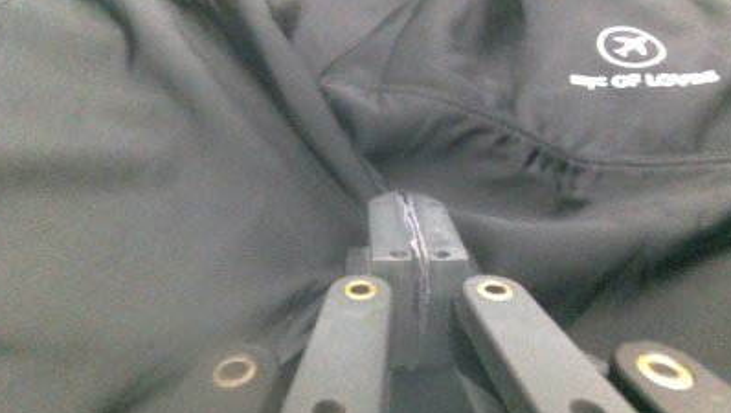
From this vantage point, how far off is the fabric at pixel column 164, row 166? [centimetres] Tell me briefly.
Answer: 12.1 cm, roughly.
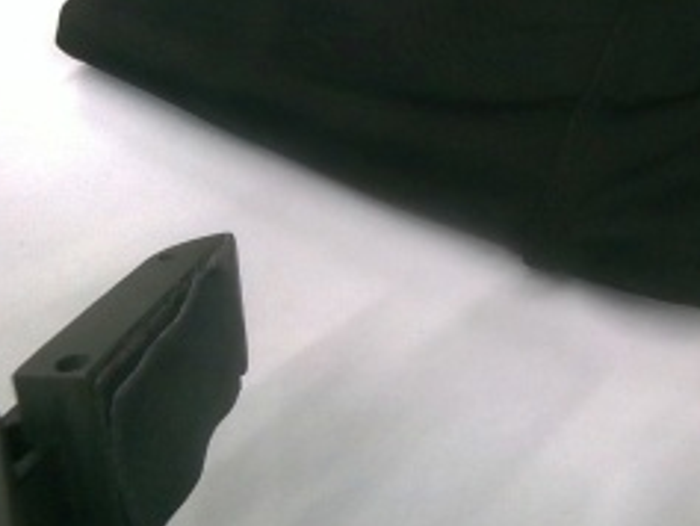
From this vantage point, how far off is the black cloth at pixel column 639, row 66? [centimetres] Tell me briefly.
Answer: 16.3 cm, roughly.
